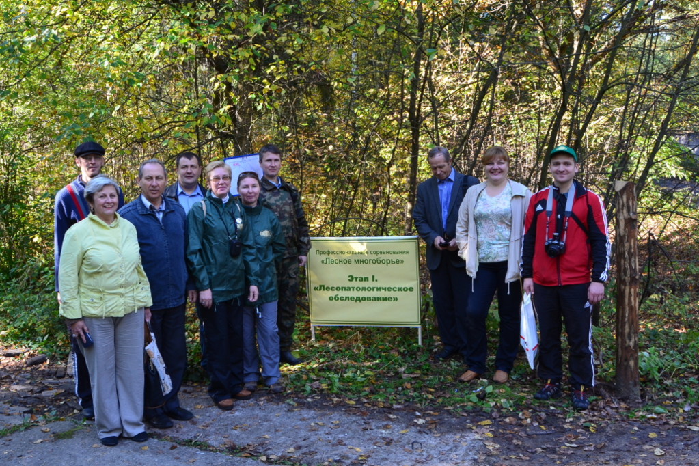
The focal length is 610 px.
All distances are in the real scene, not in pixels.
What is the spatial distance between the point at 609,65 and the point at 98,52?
612 cm

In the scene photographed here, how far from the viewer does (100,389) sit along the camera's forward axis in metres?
4.36

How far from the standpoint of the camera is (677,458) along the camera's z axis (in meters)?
4.16

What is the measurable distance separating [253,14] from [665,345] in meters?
5.80

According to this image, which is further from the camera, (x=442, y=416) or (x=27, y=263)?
(x=27, y=263)

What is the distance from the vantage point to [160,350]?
4832mm

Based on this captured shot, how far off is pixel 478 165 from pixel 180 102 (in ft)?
14.8

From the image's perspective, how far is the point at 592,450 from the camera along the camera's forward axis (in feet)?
14.3

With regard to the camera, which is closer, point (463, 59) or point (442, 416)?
point (442, 416)

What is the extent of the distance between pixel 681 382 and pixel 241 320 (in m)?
4.03

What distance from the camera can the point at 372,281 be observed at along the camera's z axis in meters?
6.99

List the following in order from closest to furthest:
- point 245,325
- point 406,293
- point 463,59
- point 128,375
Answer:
point 128,375 < point 245,325 < point 406,293 < point 463,59

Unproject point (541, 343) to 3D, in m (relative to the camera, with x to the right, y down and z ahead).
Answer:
(1.68, 0.97, 5.36)

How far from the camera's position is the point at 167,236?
4.73m

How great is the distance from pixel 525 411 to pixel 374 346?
85.3 inches

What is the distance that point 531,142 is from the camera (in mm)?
8469

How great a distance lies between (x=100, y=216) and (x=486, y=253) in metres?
3.27

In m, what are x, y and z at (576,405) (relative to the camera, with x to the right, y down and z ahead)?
(1.89, 1.44, 5.09)

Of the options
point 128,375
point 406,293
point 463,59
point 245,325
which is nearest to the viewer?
point 128,375

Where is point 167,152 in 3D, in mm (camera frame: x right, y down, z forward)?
(-2753, -1227, 9258)

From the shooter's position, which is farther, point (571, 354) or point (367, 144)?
point (367, 144)

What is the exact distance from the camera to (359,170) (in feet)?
28.5

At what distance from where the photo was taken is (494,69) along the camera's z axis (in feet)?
23.0
